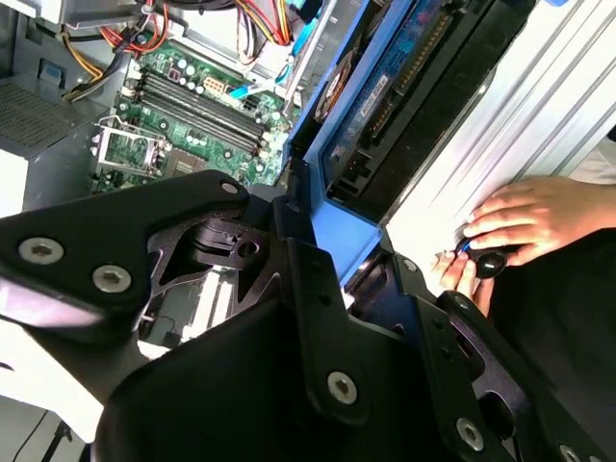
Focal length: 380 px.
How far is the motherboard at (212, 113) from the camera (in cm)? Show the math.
True span ~ 18.9 cm
Edge pixels: (103, 118), (282, 110)
Apparent span = sqrt((282 - 103)**2 + (118 - 110)**2) = 179 px
Distance from the camera = focal length * true span / apparent span = 380 * 18.9 / 179 = 40.1 cm
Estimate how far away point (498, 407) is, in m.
0.10
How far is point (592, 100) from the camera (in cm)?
42.9
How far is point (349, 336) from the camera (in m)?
0.08
